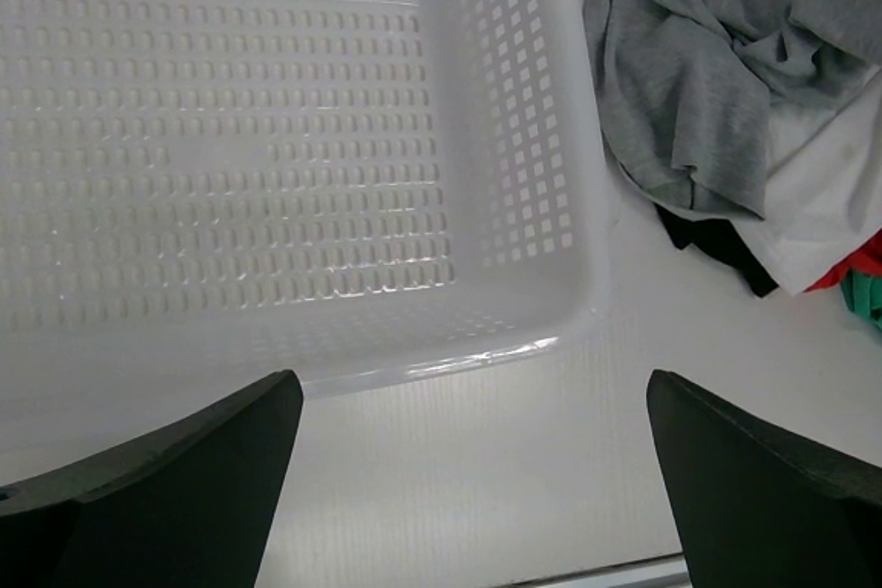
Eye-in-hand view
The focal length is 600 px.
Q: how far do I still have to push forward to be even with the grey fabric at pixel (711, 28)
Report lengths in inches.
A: 13.1
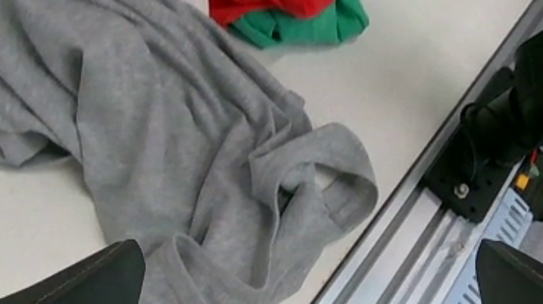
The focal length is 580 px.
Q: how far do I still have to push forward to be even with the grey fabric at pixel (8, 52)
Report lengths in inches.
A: 8.2
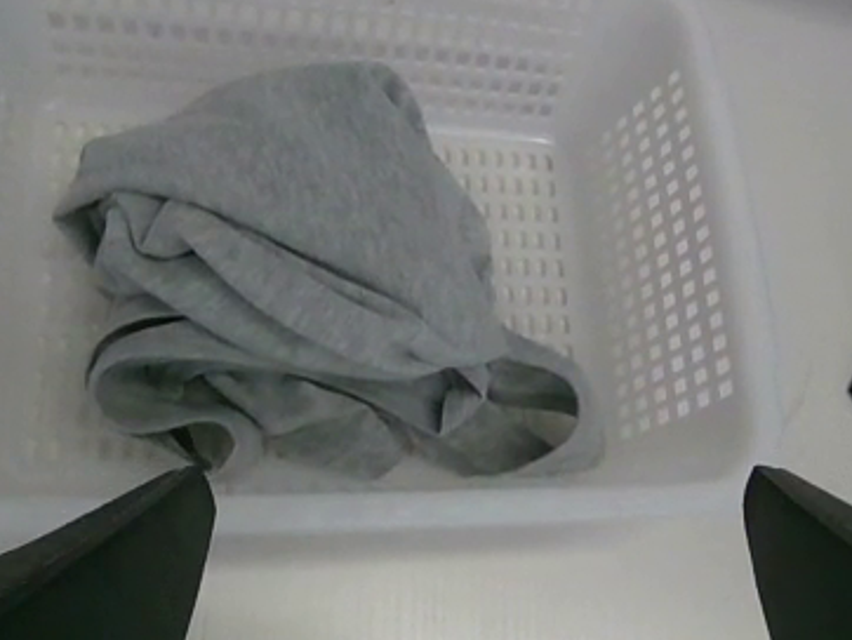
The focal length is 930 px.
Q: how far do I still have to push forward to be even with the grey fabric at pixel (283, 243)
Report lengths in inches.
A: 7.3
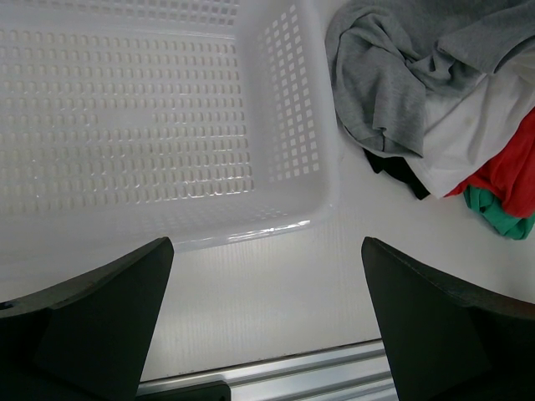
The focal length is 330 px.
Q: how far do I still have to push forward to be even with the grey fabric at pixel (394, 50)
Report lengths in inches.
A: 13.2
